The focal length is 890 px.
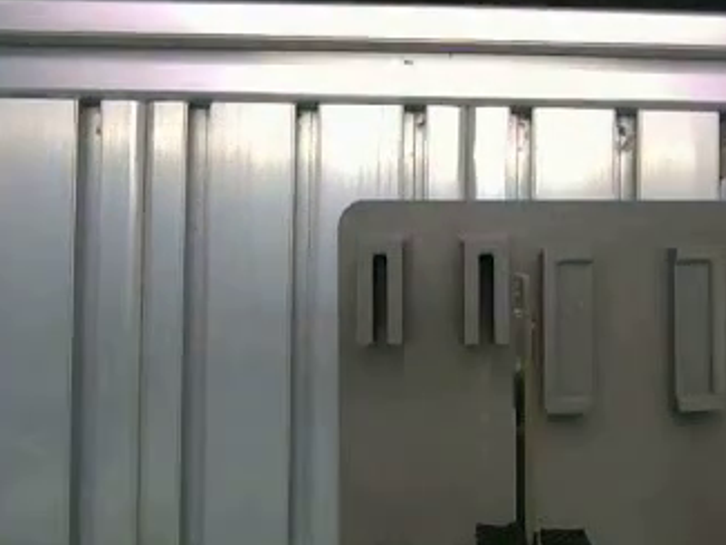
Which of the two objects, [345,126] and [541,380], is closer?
[541,380]

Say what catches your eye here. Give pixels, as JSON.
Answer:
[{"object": "ram", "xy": [521, 391]}]

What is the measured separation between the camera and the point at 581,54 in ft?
1.070

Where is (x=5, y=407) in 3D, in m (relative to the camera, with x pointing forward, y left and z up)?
(0.343, 0.129, -0.049)

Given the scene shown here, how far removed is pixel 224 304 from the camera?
13.23 inches

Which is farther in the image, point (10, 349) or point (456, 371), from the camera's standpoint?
point (10, 349)

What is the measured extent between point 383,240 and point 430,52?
3.20 inches

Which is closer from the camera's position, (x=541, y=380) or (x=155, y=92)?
(x=541, y=380)

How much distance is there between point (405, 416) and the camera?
0.323 m

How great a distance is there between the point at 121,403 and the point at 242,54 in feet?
0.446

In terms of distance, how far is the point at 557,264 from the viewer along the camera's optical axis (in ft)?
1.011

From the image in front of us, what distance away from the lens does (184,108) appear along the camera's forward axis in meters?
0.336

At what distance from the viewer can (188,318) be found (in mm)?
338

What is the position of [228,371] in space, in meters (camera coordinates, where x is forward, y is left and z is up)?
(0.336, 0.048, -0.036)

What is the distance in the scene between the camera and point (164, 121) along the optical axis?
33.7cm

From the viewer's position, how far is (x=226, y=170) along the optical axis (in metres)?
0.335

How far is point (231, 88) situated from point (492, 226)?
0.110 m

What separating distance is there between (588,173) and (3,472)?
0.241 metres
